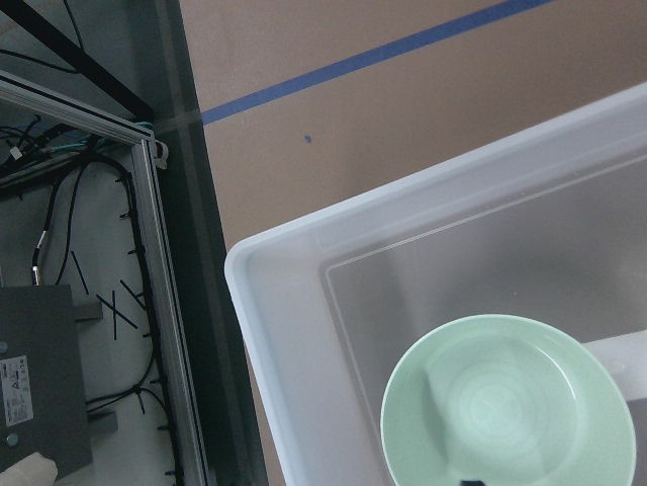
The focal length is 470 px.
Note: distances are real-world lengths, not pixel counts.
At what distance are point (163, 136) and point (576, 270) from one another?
129.2cm

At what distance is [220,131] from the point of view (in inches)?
13.47

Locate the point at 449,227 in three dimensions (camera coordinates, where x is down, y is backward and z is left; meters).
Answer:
(-0.011, -0.291, -0.078)

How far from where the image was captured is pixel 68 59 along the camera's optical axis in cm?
113.2

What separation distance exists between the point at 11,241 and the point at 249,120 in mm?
1347

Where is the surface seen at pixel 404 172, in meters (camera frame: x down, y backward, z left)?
(-0.047, -0.303, -0.052)

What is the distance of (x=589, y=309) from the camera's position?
266 mm

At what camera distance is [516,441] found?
268 mm

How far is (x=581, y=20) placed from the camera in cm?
27.3

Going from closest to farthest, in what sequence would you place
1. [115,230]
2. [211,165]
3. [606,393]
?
1. [606,393]
2. [211,165]
3. [115,230]

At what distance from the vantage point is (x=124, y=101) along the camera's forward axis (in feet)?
4.259

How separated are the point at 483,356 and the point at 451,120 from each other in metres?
0.145

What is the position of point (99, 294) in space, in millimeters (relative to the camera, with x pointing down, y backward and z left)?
(129, -1260, 601)

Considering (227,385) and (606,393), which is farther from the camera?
(227,385)

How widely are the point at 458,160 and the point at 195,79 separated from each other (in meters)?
0.234

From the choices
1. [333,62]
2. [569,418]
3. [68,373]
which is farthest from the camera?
[68,373]

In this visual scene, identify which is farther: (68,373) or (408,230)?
(68,373)

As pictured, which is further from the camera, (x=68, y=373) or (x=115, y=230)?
(x=115, y=230)

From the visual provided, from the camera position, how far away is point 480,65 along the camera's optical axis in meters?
0.290

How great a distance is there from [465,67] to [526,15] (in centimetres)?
4.5

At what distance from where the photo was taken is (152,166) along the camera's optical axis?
1.253 metres

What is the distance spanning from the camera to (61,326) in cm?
115.7

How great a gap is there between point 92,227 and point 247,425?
67.1cm
